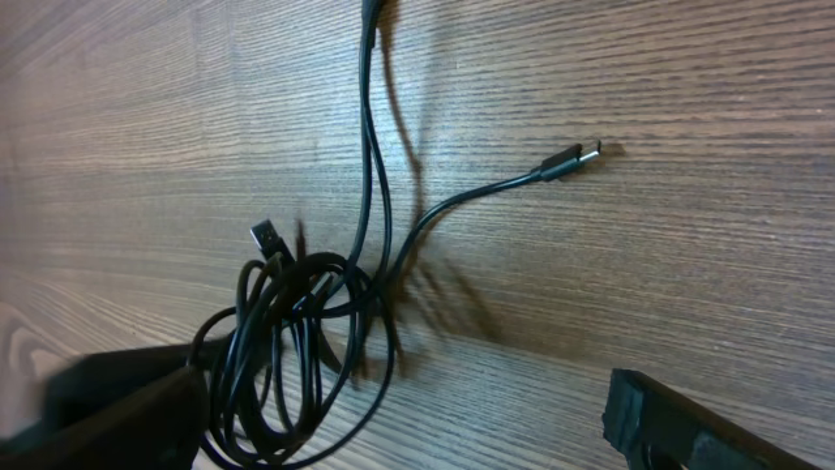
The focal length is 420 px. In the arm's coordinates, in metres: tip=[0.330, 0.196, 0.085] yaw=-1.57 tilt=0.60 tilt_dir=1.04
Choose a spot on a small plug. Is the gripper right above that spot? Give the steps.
Small plug: pixel (566, 162)
Spot straight below the gripper: (531, 290)
Offset right in the picture ≈ 0.013 m
Offset up in the picture ≈ 0.053 m
Picture right, in the arm's axes = (cos(yaw), sin(yaw)) = (cos(-1.57), sin(-1.57)) = (0.001, -1.000)
Picture up, in the arm's axes = (-sin(yaw), cos(yaw)) = (1.000, 0.001)
Move = offset right * picture right + offset up * picture up = 0.013 * (0.001, -1.000) + 0.053 * (1.000, 0.001) = (0.053, -0.013) m
Target = tip + move = (0.330, 0.196) + (0.053, -0.013) = (0.383, 0.183) m
Distance to move = sqrt(0.053^2 + (-0.013)^2) = 0.055 m
Lined up (within 0.02 m)? 0.055 >= 0.02, so no
